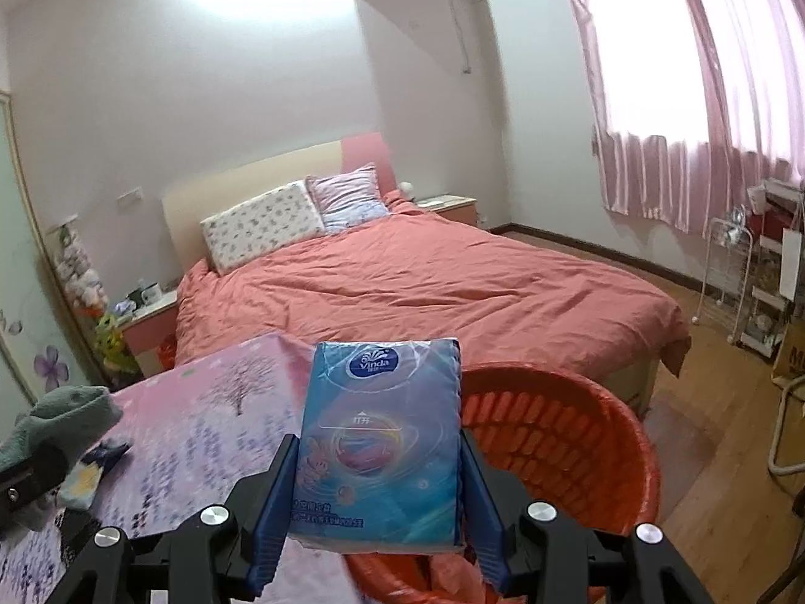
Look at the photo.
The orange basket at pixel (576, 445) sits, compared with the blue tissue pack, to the right in the photo.
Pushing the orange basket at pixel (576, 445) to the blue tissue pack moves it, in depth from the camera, closer
